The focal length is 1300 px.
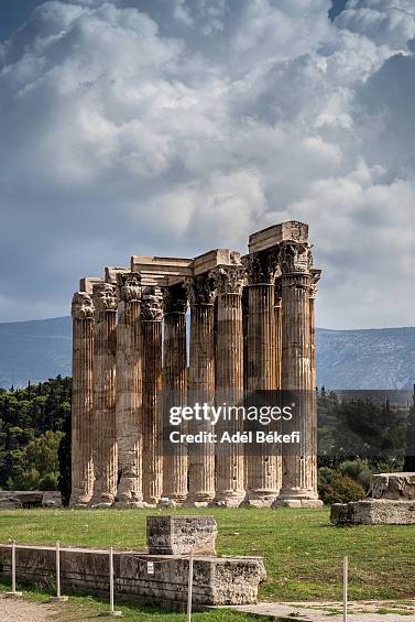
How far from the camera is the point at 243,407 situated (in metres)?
58.0

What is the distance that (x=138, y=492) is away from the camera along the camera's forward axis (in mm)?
62286

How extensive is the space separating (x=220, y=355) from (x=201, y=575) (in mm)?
34028

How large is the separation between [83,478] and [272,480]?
15168 mm

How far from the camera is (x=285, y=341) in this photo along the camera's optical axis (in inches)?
2076

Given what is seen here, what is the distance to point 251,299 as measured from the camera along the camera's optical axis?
56.8m

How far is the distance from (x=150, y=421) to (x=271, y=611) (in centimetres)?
4143

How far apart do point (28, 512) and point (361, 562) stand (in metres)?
32.5

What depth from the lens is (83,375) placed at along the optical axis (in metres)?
68.6

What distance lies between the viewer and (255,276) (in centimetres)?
5644

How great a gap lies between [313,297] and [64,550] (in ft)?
100.0

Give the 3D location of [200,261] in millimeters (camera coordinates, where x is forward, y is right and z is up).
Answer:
(62155, -316, 2368)

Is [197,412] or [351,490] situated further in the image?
[197,412]

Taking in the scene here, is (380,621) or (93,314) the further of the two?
(93,314)

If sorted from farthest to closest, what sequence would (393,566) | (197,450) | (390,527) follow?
(197,450)
(390,527)
(393,566)

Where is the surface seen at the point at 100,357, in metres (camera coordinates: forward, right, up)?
(65.69, -5.39, -2.34)

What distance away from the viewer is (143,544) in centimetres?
3413

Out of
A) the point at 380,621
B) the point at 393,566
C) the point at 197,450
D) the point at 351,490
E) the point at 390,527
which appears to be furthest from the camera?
the point at 197,450

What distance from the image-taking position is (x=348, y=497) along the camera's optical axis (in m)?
48.9

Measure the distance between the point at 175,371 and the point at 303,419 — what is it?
1396 centimetres

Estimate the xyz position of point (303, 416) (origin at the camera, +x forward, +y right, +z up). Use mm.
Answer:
(52906, 3897, -4300)

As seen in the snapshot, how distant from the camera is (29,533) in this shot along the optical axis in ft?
136

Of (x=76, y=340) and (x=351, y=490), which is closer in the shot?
(x=351, y=490)
